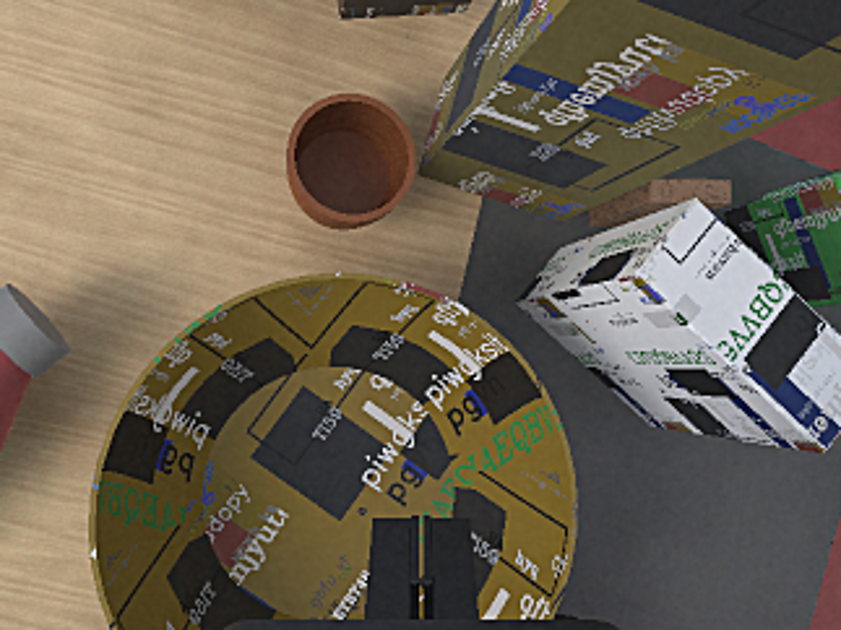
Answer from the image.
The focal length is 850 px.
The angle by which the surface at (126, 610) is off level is 70°.
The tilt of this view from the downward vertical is 12°.
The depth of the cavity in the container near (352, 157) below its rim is 3 centimetres.
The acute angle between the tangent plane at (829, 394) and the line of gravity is 90°.
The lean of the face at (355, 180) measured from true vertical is 90°.
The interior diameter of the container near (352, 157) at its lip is 4 centimetres.
